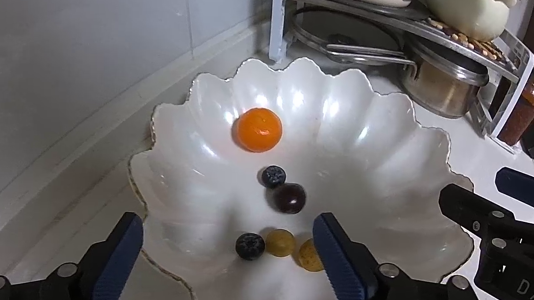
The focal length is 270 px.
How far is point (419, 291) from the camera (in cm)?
5.9
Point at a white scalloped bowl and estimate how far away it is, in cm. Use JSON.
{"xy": [366, 164], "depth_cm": 25.7}
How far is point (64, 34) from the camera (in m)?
0.182
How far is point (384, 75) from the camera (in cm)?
40.1
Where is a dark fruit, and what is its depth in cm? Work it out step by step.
Location: (249, 245)
Edge pixels: (235, 246), (265, 246)
Span in the image = 265 - 235 = 30 px
True span ~ 2.2 cm
Depth = focal length * true span / span in the image = 270 * 2.2 / 30 = 19.8 cm
